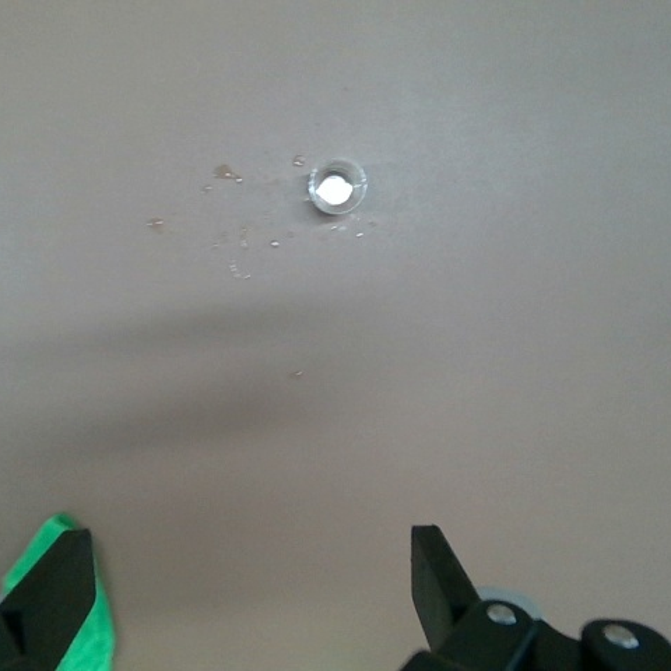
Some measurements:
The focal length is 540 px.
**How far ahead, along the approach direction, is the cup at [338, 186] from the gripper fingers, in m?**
Roughly 0.406 m

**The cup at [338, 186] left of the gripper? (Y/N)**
N

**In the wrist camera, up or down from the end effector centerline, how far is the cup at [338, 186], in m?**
Up: 0.167 m

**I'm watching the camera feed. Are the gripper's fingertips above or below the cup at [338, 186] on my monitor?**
Below

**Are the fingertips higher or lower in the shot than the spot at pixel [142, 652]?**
Higher

